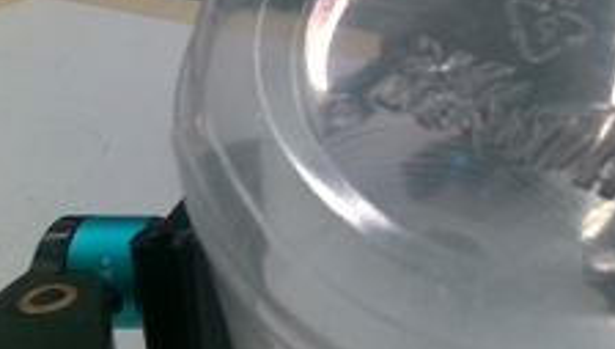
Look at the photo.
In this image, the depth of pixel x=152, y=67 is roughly four hundred eighty-five millimetres.
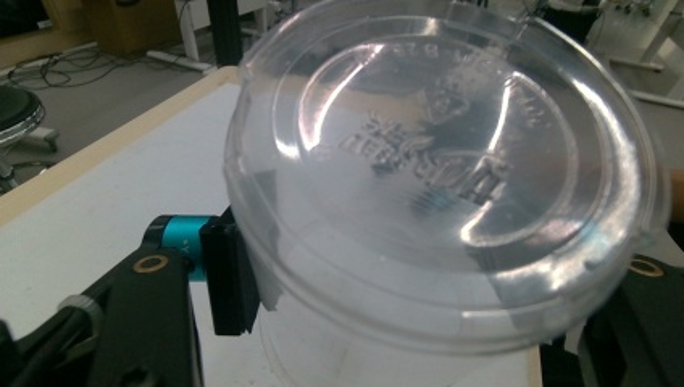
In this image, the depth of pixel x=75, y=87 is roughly one thousand eight hundred ninety-one millimetres.
